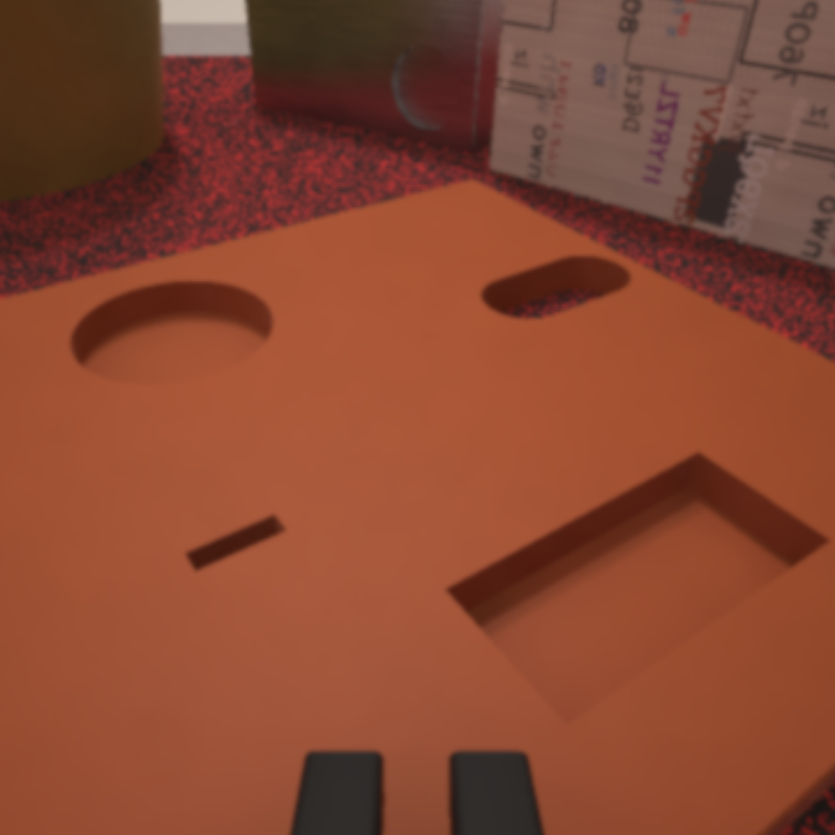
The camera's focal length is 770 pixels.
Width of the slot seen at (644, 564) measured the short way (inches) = 1.1
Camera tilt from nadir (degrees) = 52
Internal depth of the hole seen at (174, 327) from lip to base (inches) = 0.4
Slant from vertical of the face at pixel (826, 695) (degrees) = 90
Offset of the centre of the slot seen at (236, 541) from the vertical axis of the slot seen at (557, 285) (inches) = 4.7
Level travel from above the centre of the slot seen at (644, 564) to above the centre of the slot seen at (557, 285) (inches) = 3.9
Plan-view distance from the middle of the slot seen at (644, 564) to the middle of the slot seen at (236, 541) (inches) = 2.8
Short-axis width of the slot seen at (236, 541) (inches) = 0.2
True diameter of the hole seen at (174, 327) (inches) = 1.9
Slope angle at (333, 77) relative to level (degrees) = 90
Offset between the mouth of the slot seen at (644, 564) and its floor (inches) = 0.4
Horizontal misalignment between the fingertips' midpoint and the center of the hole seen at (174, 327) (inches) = 5.2
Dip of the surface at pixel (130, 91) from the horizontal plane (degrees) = 82
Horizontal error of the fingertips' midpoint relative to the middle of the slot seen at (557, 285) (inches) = 5.8
